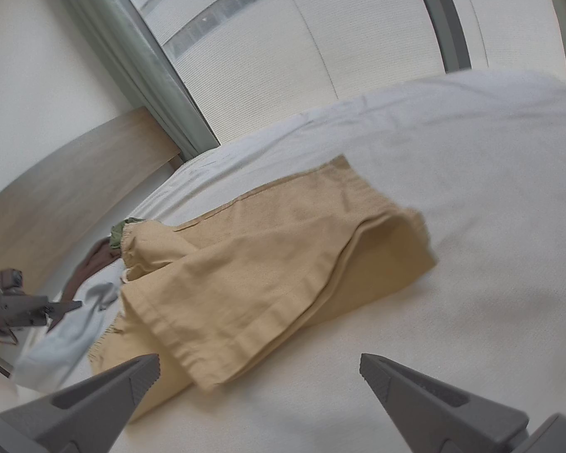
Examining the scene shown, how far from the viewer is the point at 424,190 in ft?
0.710

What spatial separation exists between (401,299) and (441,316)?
1.20 inches

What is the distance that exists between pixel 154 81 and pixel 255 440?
4.812 feet

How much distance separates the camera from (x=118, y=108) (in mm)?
1007

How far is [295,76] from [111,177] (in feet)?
3.461

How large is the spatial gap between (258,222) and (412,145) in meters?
0.269

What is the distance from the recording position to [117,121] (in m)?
0.941

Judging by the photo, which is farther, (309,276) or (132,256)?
(132,256)

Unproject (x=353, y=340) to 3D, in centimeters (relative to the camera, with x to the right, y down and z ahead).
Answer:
(5.0, 7.6, 13.3)

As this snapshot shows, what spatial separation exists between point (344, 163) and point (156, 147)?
1238mm

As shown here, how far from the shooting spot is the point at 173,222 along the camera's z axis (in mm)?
497

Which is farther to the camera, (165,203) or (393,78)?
(393,78)

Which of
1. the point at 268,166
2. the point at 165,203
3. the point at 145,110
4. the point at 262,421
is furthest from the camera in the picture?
the point at 145,110

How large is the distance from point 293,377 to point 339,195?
0.213 meters

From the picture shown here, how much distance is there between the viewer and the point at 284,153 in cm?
52.1

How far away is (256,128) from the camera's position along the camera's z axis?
3.952ft

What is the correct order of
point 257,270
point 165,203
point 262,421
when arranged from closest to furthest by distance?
1. point 262,421
2. point 257,270
3. point 165,203

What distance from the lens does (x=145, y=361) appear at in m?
0.071

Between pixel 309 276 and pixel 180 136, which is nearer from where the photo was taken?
pixel 309 276

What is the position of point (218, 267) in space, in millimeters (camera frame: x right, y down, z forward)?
(-53, 33, 171)

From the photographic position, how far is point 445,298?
12.4 cm

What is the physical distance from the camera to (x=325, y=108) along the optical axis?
2.699 ft

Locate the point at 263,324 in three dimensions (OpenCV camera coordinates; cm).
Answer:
(-1.2, 6.7, 14.0)
